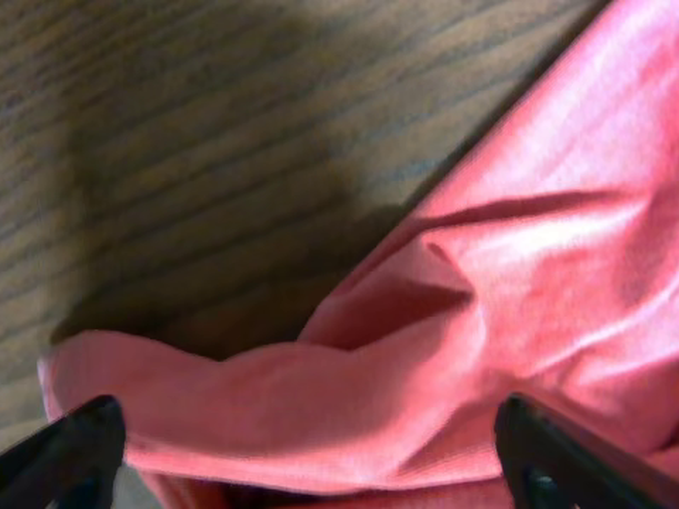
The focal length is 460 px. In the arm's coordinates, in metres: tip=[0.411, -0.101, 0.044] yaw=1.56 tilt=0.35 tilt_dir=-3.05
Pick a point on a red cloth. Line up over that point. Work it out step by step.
Red cloth: at (558, 287)
Going straight down, the gripper lands at: (312, 372)
Gap right in the image ≈ 0.076 m
Gap up in the image ≈ 0.019 m
Image right, in the arm's axes = (cos(yaw), sin(yaw)) = (cos(1.56), sin(1.56)) = (0.011, 1.000)
Image up, in the arm's axes = (-sin(yaw), cos(yaw)) = (-1.000, 0.011)
Move = gap right × image right + gap up × image up = 0.076 × (0.011, 1.000) + 0.019 × (-1.000, 0.011) = (-0.018, 0.076) m
New position = tip + move = (0.411, -0.101) + (-0.018, 0.076) = (0.393, -0.025) m
Distance to move = √((-0.018)² + 0.076²) = 0.078 m
Lined up to begin with (within 0.02 m)? 0.078 ≥ 0.02, so no
